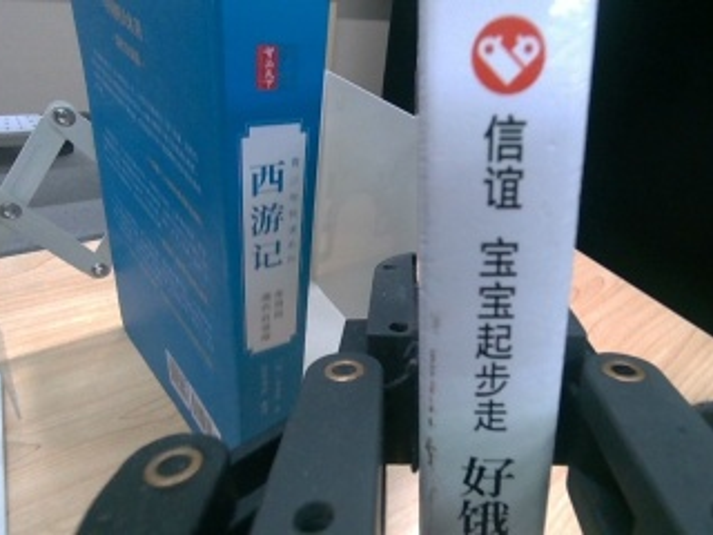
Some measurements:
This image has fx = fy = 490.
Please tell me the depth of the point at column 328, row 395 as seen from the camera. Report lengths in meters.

about 0.07m

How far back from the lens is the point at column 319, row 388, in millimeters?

about 70mm

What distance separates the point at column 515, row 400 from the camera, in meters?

about 0.07m

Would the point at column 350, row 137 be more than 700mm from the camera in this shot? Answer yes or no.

no

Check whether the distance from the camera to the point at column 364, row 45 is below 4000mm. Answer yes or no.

yes

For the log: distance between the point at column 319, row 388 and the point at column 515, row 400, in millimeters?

about 28mm

